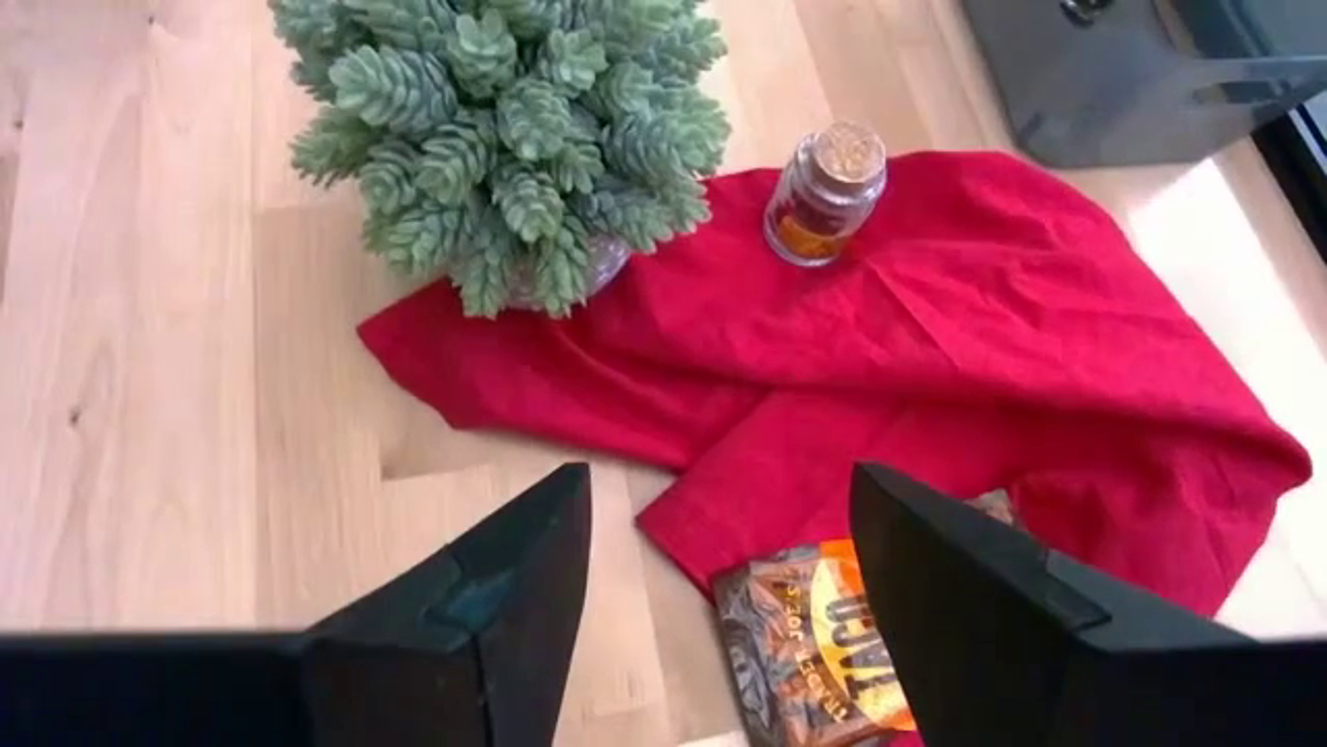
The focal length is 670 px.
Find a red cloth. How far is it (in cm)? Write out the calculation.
Position in the image: (975, 355)
Edges: (373, 356), (1249, 389)
Size in the image = √((1249 − 373)² + (389 − 356)²) = 877 px
True size ≈ 35.0 cm
Distance from the camera = focal length × true size / size in the image = 670 × 35.0 / 877 = 26.7 cm
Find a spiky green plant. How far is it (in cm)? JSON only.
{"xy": [509, 125], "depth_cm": 17.5}
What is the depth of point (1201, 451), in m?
0.250
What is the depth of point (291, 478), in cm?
25.9
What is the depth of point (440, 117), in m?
0.182
